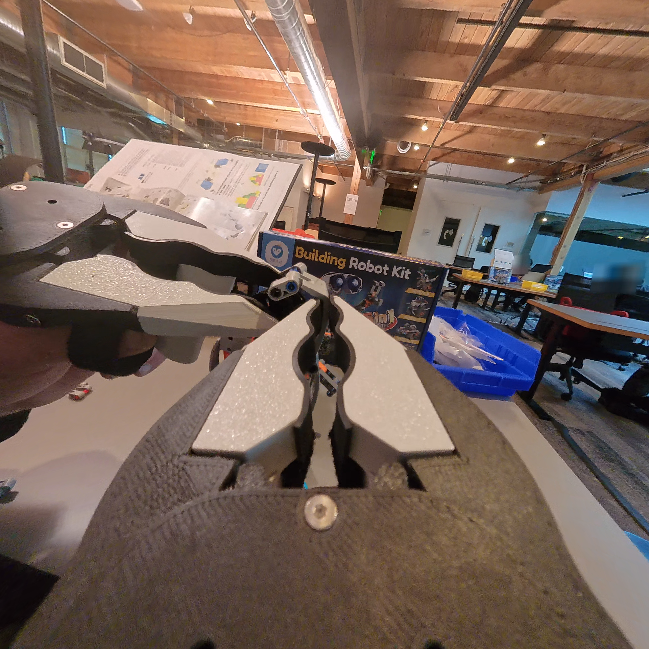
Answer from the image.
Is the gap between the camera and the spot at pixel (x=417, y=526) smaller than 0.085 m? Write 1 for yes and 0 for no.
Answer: 1
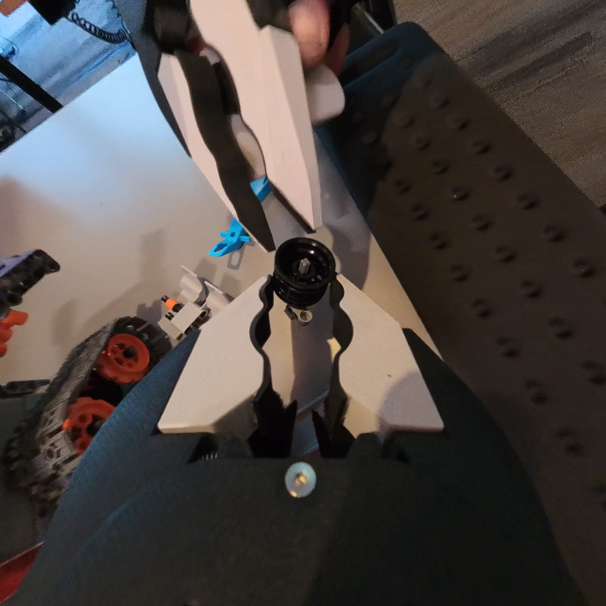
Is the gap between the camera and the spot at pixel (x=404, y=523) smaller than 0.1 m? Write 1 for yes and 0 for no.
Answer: 1
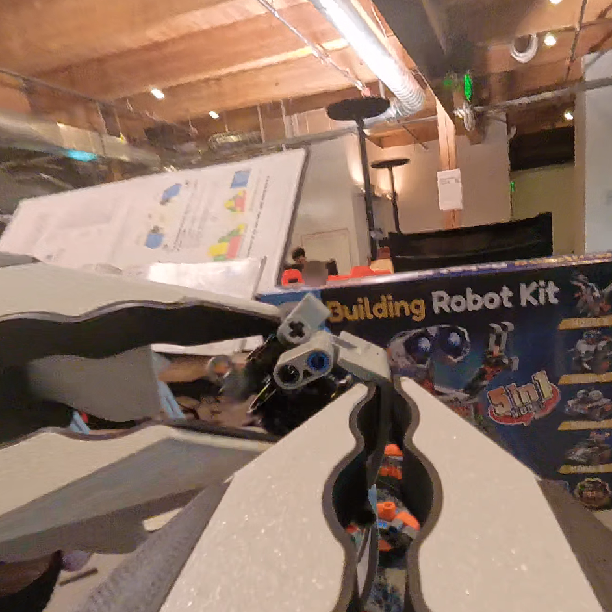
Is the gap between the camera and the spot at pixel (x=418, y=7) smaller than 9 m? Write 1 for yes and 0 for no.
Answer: 1
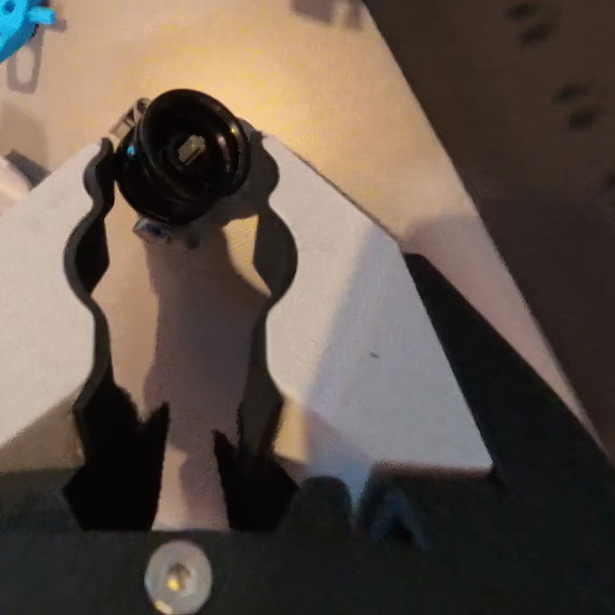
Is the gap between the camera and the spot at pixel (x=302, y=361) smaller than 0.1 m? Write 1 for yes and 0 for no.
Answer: 1
